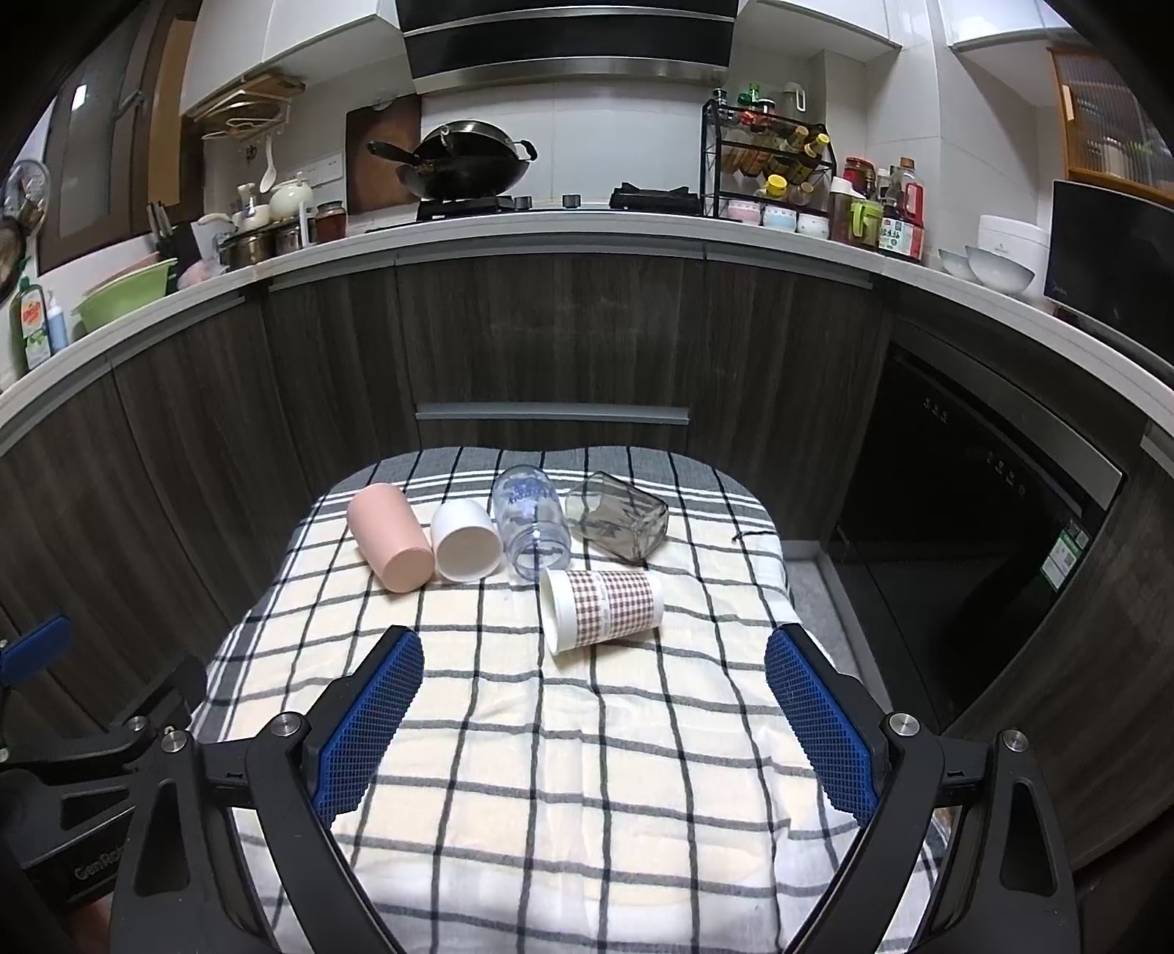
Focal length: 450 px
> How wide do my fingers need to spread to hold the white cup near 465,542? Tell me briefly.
Maybe 0.064 m.
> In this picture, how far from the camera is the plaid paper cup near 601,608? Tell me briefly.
The plaid paper cup near 601,608 sits about 0.346 m away.
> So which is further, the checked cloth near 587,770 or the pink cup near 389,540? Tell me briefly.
I'd go with the pink cup.
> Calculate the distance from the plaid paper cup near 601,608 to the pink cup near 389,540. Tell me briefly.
About 0.213 m apart.
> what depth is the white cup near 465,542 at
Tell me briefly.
0.415 m, roughly.
